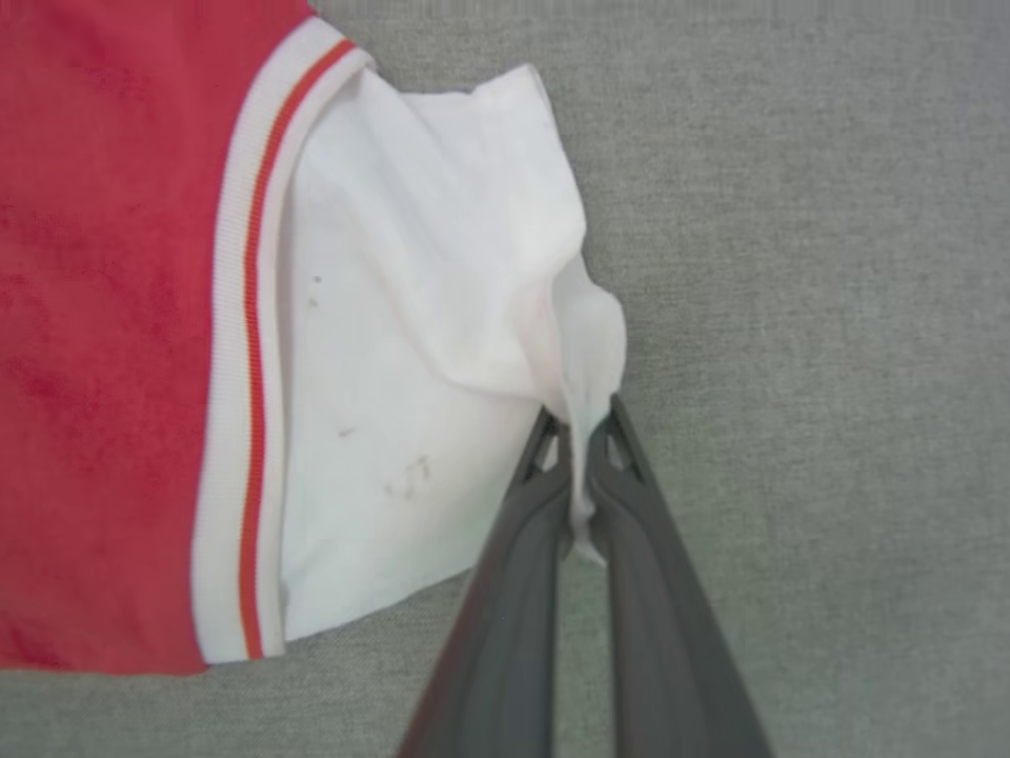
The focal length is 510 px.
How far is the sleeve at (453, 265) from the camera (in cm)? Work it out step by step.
True size ~ 12.4 cm
Opposite edges: (452, 574), (454, 91)
Size in pixels = sqrt((454 - 452)**2 + (574 - 91)**2) = 483 px
Depth = focal length * true size / size in pixels = 510 * 12.4 / 483 = 13.1 cm
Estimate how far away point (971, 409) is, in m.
0.145
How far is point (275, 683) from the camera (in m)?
0.124
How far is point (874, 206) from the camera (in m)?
0.143
